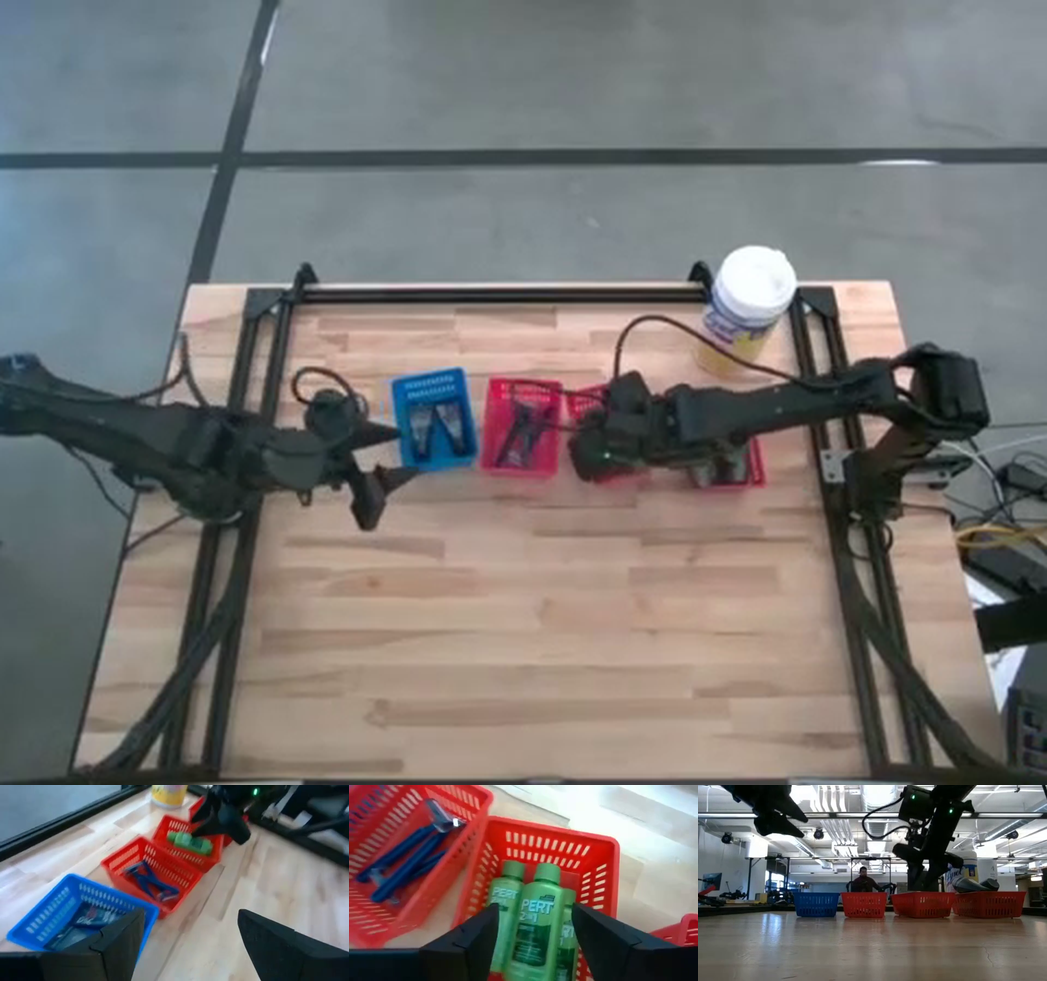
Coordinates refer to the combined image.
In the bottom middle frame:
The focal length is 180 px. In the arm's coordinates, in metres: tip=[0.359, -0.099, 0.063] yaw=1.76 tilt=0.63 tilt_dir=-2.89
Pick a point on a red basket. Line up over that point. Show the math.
Red basket: pixel (556, 831)
Going straight down, the gripper lands at: (537, 917)
Offset right in the image ≈ 0.016 m
Offset up in the image ≈ 0.068 m
Image right, in the arm's axes = (cos(yaw), sin(yaw)) = (cos(1.76), sin(1.76)) = (-0.188, 0.982)
Image up, in the arm's axes = (-sin(yaw), cos(yaw)) = (-0.982, -0.188)
Move = offset right × image right + offset up × image up = 0.016 × (-0.188, 0.982) + 0.068 × (-0.982, -0.188) = (-0.070, 0.003) m
New position = tip + move = (0.359, -0.099) + (-0.070, 0.003) = (0.289, -0.096) m
Distance to move = √((-0.070)² + 0.003²) = 0.070 m
Lined up before the move (within 0.02 m)? 0.070 ≥ 0.02, so no
